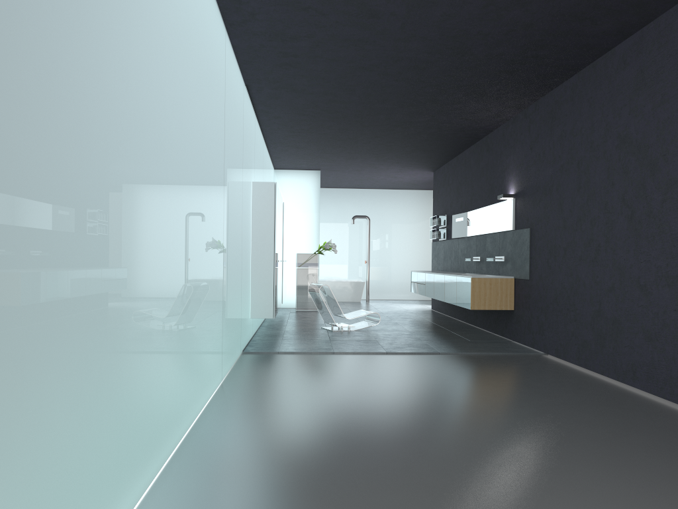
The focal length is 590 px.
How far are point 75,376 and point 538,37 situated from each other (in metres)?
6.03

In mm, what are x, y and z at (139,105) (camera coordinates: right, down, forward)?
(-1051, -850, 3090)

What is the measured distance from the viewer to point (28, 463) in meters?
1.89

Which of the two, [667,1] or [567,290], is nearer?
[667,1]

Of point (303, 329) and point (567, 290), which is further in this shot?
point (303, 329)

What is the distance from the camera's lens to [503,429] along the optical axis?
4677 mm

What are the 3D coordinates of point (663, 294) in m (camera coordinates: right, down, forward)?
(3.17, 0.27, 5.73)

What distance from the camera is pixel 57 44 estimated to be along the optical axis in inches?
81.5

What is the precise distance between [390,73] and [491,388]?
13.9 ft

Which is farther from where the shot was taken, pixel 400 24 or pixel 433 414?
pixel 400 24

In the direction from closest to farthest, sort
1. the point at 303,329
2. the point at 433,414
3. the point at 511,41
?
the point at 433,414 → the point at 511,41 → the point at 303,329

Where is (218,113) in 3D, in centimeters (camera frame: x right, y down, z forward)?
(-120, -154, 587)

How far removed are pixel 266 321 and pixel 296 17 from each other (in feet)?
24.7

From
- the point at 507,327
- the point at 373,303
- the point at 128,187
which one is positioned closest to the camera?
the point at 128,187

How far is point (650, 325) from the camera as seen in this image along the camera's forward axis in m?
5.95

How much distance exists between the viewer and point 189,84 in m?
4.38

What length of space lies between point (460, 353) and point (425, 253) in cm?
1174

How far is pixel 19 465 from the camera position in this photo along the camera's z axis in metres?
1.83

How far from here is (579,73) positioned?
298 inches

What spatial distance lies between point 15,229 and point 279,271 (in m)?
9.08

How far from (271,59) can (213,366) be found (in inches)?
153

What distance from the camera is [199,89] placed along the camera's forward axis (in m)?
4.81

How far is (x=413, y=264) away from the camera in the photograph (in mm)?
20073
